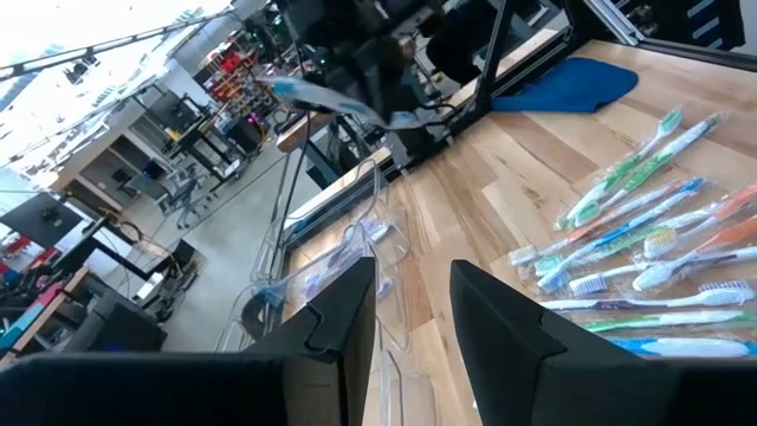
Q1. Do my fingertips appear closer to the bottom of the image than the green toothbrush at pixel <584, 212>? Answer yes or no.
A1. Yes.

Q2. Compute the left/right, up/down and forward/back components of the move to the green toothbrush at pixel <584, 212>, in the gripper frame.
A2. 21.4 centimetres to the right / 8.4 centimetres down / 30.2 centimetres forward.

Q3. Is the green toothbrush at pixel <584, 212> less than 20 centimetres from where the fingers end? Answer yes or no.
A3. No.

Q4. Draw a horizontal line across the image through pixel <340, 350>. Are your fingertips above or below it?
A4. Above.

